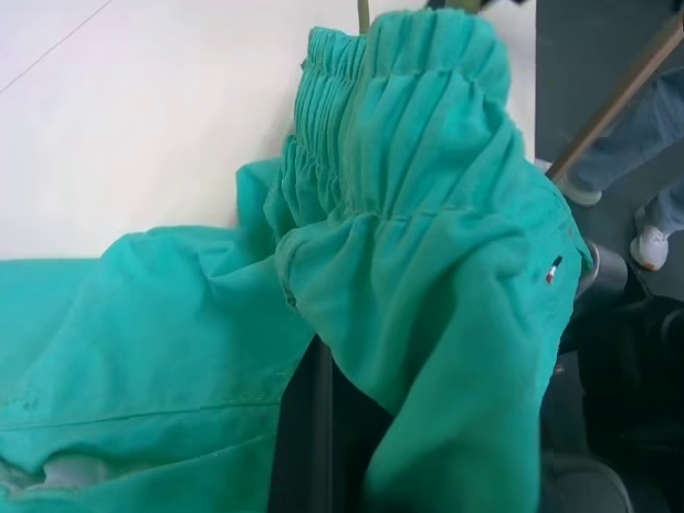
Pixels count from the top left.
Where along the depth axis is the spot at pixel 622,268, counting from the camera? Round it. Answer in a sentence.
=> The depth of the spot at pixel 622,268 is 17 inches.
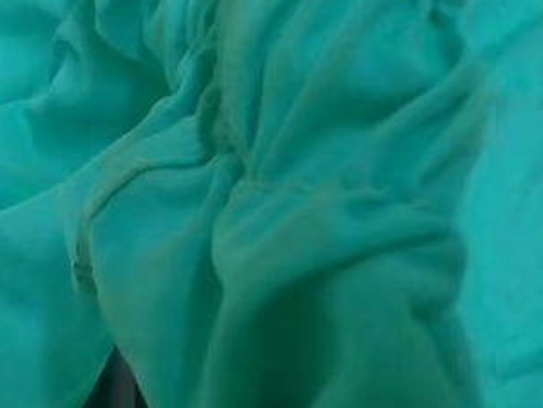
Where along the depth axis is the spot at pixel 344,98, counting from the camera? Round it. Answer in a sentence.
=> The depth of the spot at pixel 344,98 is 3 inches.
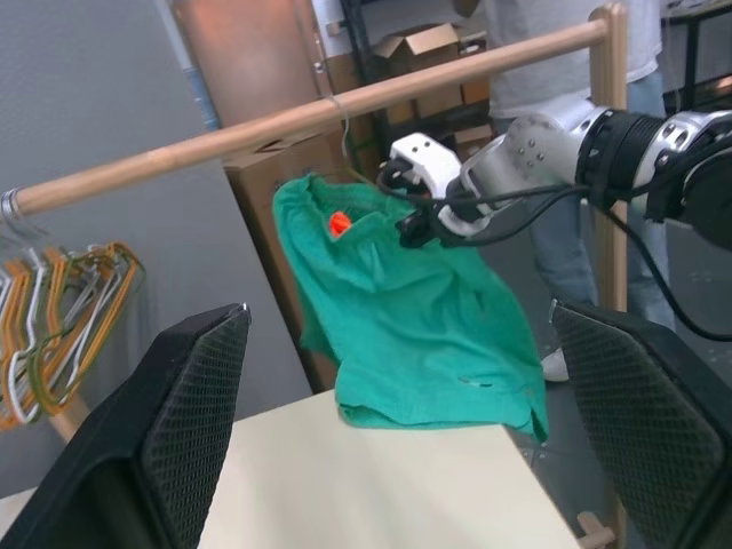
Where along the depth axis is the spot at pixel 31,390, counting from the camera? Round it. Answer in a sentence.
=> The depth of the spot at pixel 31,390 is 16 inches.
